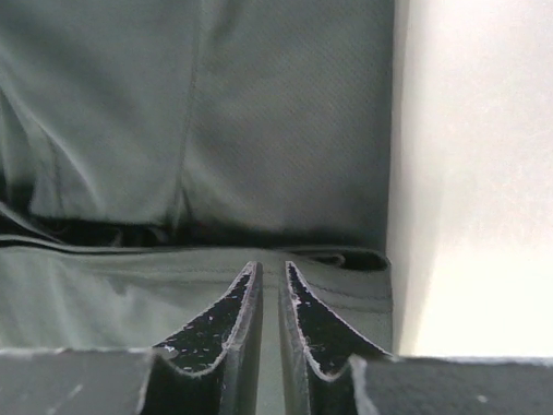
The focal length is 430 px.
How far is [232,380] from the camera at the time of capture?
0.067 metres

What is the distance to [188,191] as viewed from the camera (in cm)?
18.1

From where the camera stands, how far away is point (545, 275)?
0.488ft

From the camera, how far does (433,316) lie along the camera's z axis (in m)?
0.168

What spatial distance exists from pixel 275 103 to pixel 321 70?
0.021m

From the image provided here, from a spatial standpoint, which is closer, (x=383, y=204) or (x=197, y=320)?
(x=197, y=320)

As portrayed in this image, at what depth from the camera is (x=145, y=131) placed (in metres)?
0.181

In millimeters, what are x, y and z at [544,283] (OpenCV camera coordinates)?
(95, 27, 149)

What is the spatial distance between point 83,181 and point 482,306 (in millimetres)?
178

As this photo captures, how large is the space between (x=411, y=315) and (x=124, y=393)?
0.157 metres

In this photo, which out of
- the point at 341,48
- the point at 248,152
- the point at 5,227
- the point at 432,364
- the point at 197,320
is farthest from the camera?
the point at 5,227

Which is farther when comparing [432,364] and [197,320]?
[197,320]

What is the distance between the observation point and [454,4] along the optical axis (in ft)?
0.447

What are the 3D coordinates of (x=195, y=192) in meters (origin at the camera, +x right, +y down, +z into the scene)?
(-0.034, -0.006, 0.180)

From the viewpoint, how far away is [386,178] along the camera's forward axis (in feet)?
0.517

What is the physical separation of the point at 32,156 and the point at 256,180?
0.120 metres

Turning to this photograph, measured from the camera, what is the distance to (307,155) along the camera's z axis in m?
0.163

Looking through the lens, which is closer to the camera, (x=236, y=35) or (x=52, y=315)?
(x=236, y=35)

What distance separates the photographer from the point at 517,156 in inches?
5.58

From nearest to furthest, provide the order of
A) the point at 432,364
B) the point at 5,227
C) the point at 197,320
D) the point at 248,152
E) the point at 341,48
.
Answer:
the point at 432,364
the point at 197,320
the point at 341,48
the point at 248,152
the point at 5,227

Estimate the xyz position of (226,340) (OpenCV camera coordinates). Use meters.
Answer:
(-0.010, 0.026, 0.083)

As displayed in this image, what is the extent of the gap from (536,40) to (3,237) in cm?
24.1
